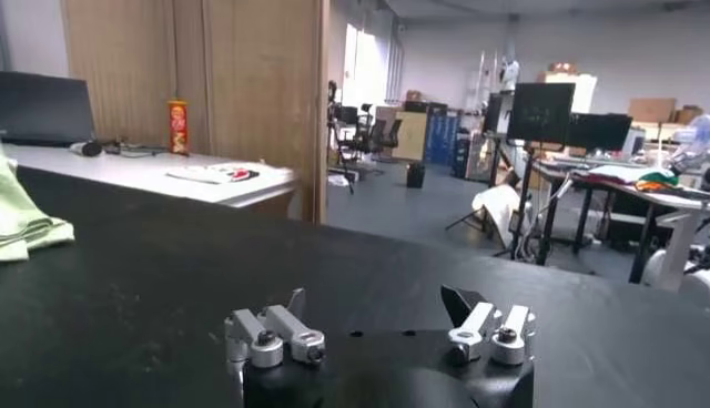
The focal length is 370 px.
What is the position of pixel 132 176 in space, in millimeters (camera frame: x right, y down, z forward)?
(-632, -93, 1022)

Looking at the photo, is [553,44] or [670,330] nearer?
[670,330]

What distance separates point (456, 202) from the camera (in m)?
4.579

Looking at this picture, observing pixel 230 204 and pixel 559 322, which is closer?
pixel 559 322

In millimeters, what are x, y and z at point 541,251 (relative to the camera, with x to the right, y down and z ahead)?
(1087, 243, 2134)

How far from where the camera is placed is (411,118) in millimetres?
7316

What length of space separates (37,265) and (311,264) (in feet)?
1.152

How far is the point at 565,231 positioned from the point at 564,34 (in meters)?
4.515

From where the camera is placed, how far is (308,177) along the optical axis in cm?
137.1

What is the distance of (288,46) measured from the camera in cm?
150.1

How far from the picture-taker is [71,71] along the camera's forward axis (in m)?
1.816

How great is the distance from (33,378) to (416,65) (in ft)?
24.026

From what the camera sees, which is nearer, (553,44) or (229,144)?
(229,144)

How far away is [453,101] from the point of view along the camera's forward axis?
6.910 metres

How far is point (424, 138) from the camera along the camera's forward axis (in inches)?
290.44

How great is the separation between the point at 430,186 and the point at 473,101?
2.473m

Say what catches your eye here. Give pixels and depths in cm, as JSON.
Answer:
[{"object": "shirt", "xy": [24, 223], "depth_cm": 51.5}]

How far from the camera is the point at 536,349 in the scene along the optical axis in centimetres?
37.3
